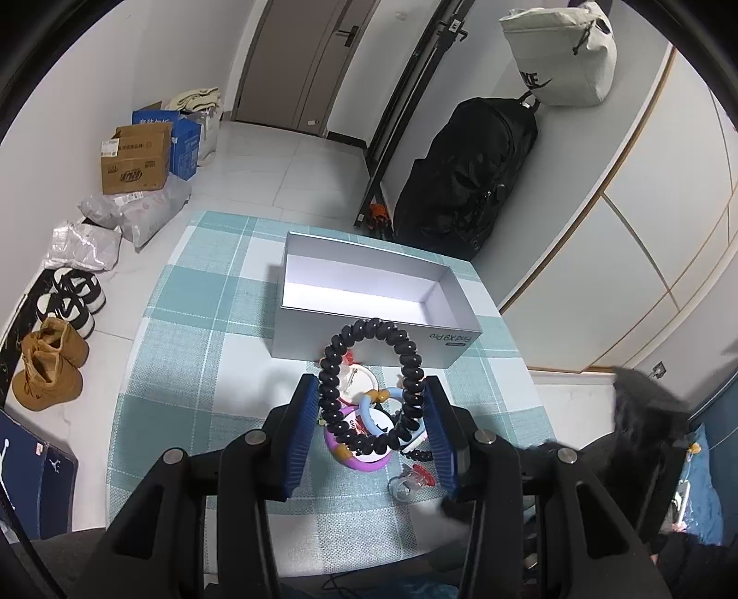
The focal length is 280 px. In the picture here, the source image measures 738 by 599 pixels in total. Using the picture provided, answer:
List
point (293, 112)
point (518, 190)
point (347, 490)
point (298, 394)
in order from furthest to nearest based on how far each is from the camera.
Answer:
point (293, 112) > point (518, 190) > point (347, 490) > point (298, 394)

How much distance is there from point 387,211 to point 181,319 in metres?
1.171

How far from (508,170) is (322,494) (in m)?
0.586

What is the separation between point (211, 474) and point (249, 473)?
0.045 ft

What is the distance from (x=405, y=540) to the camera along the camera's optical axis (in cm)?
15.5

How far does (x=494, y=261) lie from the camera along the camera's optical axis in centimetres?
58.3

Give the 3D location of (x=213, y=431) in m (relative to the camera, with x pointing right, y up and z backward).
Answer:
(-0.107, -0.082, -0.164)

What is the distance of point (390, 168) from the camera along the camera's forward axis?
1347 mm

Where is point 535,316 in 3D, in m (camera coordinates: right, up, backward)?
(0.405, -0.006, -0.606)

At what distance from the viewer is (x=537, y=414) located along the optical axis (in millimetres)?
284

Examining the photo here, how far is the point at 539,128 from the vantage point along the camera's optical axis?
0.434m

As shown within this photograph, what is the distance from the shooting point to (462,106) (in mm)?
498

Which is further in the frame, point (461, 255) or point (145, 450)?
point (461, 255)

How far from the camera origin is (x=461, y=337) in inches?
9.75

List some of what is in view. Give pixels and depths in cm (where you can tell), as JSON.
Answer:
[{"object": "black bag", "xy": [466, 180], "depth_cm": 49.1}, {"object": "empty white box", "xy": [369, 295], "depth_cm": 31.6}, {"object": "teal checked cloth", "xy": [203, 323], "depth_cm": 21.6}, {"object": "black spiral hair tie", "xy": [371, 390]}]

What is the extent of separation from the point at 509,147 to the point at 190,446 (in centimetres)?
62.2

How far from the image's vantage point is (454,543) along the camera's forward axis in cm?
16.1

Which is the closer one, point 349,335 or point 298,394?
point 298,394
